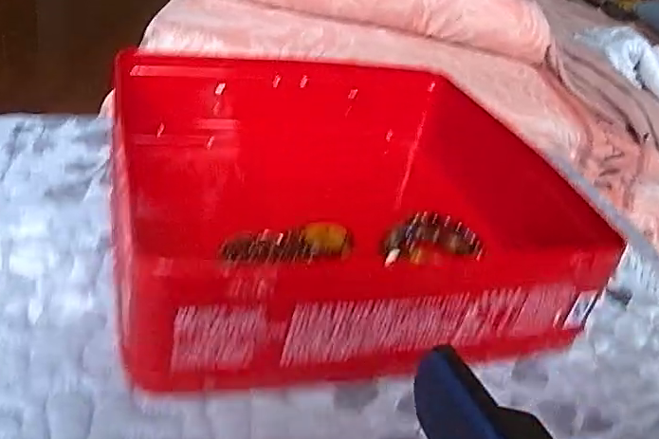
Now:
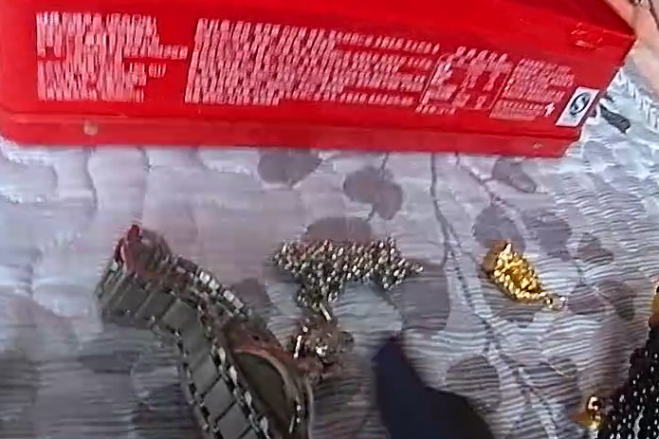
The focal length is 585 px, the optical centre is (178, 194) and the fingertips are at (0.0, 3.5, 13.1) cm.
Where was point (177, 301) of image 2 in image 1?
out of view
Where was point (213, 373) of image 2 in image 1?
out of view
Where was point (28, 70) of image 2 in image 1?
[164, 350]
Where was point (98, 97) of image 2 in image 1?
[216, 365]
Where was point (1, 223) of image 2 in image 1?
out of view
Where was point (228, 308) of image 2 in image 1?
out of view
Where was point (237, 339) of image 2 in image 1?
out of view
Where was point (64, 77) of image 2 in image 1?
[191, 355]
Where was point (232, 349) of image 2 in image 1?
out of view
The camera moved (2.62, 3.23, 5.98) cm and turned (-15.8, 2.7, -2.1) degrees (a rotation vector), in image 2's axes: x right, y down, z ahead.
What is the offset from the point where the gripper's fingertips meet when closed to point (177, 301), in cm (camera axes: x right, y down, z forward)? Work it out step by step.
In image 1: out of view, so can't triangulate
Depth by eye ≈ 13.9 cm
Right of the camera = (x − centre x) × depth / focal length = (177 − 178) × 13.9 / 585 = 0.0 cm
Down from the camera = (y − centre y) × depth / focal length = (301 − 194) × 13.9 / 585 = 2.5 cm
From the fingertips = (right, down, depth) − fingertips = (0.0, 2.5, 13.9) − (0.0, 3.5, 13.1) = (0.0, -1.0, 0.8) cm
If I closed now, would that point be between the fingertips? maybe
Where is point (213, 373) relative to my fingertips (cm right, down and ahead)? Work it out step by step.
In image 1: out of view, so can't triangulate
Depth by eye ≈ 12.4 cm
Right of the camera = (x − centre x) × depth / focal length = (213 − 178) × 12.4 / 585 = 0.7 cm
Down from the camera = (y − centre y) × depth / focal length = (373 − 194) × 12.4 / 585 = 3.8 cm
From the fingertips = (right, down, depth) − fingertips = (0.7, 3.8, 12.4) − (0.0, 3.5, 13.1) = (0.7, 0.3, -0.7) cm
If I closed now, would that point be between the fingertips? yes
